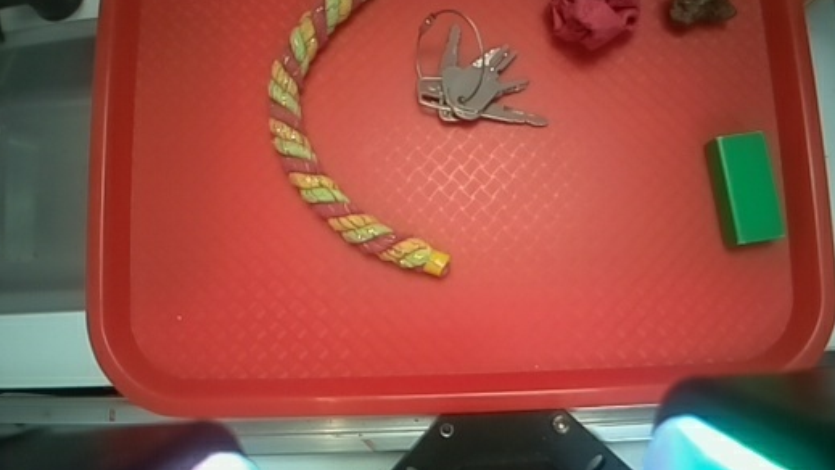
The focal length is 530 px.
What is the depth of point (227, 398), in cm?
27.6
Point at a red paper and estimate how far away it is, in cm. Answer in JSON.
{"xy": [597, 5], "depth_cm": 27.2}
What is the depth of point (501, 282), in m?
0.29
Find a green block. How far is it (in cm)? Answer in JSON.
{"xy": [745, 189], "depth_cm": 28.8}
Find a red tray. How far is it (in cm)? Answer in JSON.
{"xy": [459, 359], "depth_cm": 29.1}
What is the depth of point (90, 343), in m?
0.27
